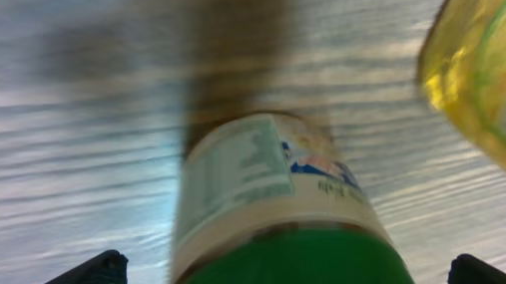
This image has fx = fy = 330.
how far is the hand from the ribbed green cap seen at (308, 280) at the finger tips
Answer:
3.4 cm from the fingertips.
